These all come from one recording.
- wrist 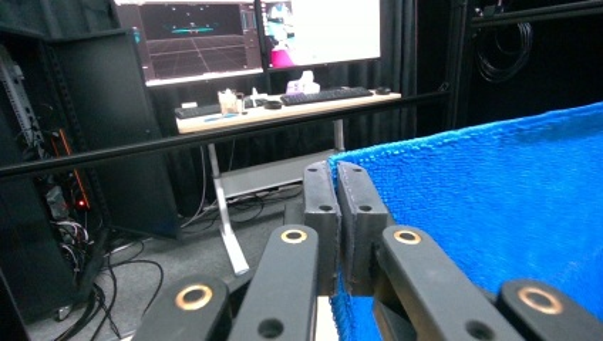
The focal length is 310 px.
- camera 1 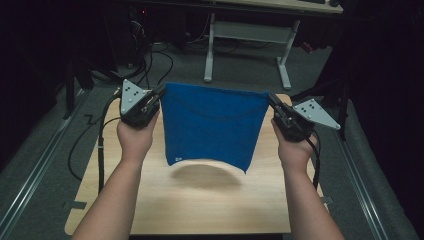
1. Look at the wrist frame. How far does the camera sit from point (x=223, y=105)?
124 cm
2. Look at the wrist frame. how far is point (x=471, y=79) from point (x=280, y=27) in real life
93 cm
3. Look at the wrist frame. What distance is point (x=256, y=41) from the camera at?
152 cm
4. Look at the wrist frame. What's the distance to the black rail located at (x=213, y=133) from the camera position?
103 cm
